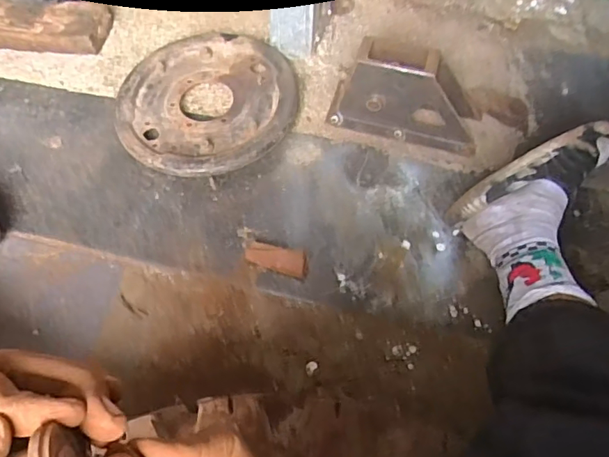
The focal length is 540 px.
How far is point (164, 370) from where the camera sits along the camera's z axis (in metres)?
0.691

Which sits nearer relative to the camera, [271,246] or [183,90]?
[271,246]

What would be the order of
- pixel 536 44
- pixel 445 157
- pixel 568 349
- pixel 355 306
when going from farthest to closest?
pixel 536 44
pixel 445 157
pixel 355 306
pixel 568 349

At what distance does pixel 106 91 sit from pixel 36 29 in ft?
0.525

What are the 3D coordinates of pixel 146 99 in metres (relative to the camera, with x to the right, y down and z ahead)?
(-0.259, -0.211, 0.866)

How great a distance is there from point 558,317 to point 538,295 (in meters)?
0.069

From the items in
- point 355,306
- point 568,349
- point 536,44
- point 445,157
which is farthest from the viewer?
point 536,44

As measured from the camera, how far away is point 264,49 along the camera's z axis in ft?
2.914

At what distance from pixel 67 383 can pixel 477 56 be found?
89.6 cm

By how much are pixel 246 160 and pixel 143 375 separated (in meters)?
0.336

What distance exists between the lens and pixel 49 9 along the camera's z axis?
901 mm

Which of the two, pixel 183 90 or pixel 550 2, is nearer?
pixel 183 90

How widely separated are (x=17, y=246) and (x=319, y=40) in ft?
1.871

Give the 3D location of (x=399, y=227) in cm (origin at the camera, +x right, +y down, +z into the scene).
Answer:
(13.8, -0.2, 78.3)

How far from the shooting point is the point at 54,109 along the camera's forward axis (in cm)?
87.8

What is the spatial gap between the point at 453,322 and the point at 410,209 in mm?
176

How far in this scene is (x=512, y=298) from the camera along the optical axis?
63.9 centimetres

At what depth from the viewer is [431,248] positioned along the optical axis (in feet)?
2.509

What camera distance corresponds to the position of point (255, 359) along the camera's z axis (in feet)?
2.286

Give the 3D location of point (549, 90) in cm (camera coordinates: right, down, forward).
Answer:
(39.6, -22.3, 88.5)

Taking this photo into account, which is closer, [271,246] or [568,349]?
[568,349]

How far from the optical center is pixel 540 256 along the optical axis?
0.656 metres

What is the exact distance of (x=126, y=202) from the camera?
0.801m
